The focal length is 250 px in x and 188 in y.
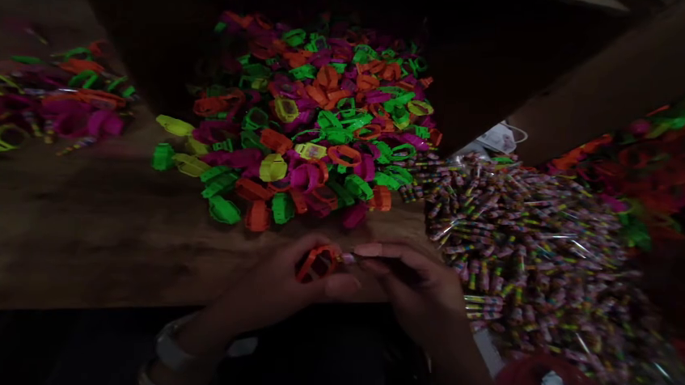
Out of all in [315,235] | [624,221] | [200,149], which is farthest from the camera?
[624,221]

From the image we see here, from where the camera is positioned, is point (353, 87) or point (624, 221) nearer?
point (353, 87)

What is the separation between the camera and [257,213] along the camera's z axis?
355mm

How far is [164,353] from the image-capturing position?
0.194m

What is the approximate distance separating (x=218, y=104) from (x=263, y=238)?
12.53 inches

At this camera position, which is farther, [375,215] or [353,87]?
[353,87]

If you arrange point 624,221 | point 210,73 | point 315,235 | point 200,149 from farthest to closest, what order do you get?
point 624,221
point 210,73
point 200,149
point 315,235

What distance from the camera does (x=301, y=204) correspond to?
38.1 centimetres

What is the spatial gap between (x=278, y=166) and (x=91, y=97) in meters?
0.346

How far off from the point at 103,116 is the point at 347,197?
0.401m

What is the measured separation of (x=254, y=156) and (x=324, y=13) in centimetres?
53.5

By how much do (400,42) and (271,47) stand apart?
0.356m

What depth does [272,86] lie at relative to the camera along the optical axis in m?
0.445

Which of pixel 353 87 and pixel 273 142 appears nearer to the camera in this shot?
pixel 273 142

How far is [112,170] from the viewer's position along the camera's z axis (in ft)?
1.168

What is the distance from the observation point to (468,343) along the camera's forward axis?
0.221m

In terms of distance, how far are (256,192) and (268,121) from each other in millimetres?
158

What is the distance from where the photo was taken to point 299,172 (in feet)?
1.228

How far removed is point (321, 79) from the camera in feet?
1.549

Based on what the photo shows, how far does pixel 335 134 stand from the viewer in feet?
1.453

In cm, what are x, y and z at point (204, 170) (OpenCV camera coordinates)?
(-20.5, -4.3, 36.7)

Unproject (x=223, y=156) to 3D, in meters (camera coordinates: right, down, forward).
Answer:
(-0.179, -0.073, 0.369)

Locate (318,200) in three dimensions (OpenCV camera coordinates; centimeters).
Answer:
(-3.5, 1.4, 37.8)
